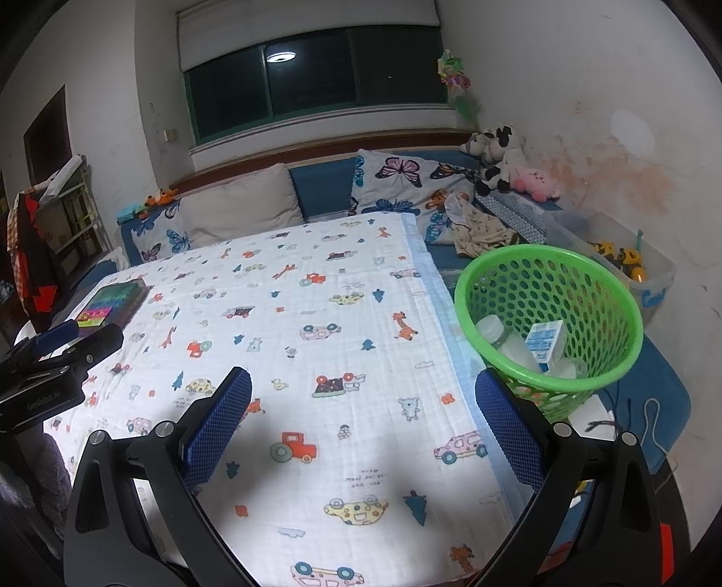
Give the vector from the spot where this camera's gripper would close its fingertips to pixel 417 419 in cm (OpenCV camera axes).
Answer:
(5.2, 9.0, 12.4)

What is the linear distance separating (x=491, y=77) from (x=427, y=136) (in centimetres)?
60.8

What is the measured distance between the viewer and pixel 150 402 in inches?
10.89

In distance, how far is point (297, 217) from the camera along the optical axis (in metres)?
1.365

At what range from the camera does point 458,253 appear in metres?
1.112

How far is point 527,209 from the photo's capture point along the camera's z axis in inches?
39.73

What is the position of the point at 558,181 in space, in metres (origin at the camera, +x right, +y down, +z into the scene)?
(0.893, -0.508, 0.975)

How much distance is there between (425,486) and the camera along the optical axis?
0.196m

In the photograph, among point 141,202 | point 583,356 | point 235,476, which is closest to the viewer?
point 235,476

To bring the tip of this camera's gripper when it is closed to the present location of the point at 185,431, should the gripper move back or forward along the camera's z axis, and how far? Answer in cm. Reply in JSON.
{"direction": "back", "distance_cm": 6.5}

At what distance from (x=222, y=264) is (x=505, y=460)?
24.87 inches

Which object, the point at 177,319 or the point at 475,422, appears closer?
the point at 475,422

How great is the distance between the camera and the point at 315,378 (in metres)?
0.310

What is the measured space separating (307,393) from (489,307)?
0.331 meters

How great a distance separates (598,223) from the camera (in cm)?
78.9

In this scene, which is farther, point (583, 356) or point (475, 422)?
point (583, 356)

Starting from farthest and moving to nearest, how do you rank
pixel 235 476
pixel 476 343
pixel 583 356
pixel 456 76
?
pixel 456 76
pixel 583 356
pixel 476 343
pixel 235 476

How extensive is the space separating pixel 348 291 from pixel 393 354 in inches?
5.92

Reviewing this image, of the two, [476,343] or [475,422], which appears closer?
[475,422]

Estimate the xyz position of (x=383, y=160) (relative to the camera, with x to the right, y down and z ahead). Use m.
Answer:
(0.099, -0.666, 1.290)

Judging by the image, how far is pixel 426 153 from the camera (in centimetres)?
140.9

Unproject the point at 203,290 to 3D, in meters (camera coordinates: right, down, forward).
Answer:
(-0.322, -0.004, 0.495)

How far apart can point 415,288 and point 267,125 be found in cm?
208.1

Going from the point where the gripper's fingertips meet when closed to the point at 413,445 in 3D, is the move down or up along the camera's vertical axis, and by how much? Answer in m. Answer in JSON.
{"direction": "down", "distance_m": 0.108}

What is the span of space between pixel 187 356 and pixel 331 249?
353 mm

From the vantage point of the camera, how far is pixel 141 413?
0.851 feet

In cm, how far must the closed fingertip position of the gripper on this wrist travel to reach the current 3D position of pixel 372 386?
17.8
